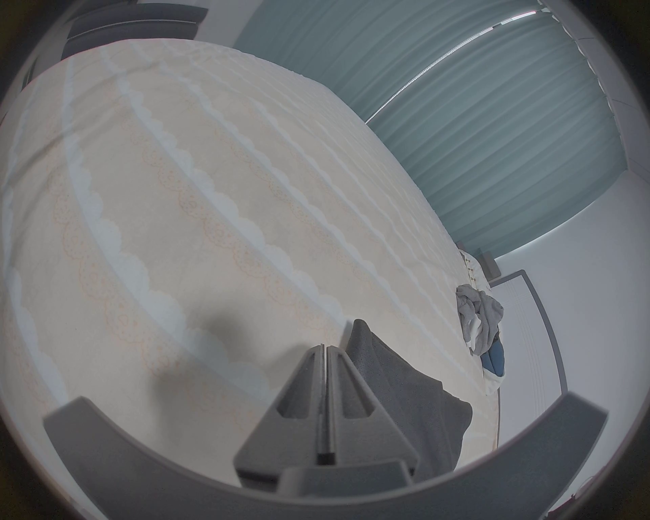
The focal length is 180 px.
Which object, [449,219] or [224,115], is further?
[449,219]

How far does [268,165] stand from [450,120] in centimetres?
149.1

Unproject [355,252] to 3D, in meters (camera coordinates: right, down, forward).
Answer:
(0.036, -0.009, 0.196)

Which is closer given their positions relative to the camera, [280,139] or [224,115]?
[224,115]

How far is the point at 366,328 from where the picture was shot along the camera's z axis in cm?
14.9

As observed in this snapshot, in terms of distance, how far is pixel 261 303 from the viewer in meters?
0.108

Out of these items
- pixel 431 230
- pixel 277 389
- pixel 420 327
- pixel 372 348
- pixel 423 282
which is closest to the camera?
pixel 277 389

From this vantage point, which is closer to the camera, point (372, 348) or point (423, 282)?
point (372, 348)

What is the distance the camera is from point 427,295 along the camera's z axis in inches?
11.58

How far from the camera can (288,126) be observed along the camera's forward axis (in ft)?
0.745

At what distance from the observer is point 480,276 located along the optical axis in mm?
922

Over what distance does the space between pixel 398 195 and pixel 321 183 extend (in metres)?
0.337

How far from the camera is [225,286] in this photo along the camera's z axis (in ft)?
0.320

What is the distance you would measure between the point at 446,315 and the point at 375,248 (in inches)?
10.63

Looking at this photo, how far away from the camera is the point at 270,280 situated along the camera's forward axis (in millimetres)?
119

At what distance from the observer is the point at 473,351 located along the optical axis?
38.4cm

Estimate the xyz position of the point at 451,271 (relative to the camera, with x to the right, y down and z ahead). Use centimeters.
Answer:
(47.7, 3.9, 56.8)

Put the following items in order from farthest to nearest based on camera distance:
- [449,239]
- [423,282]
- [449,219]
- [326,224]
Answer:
[449,219] > [449,239] > [423,282] > [326,224]

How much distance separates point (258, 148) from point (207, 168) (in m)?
0.071

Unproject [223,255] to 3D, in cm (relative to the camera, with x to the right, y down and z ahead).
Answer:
(-6.5, -0.4, 10.5)

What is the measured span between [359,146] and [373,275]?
1.324 ft

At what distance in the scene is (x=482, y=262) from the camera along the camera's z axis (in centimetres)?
129.3

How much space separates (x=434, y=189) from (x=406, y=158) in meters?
0.337
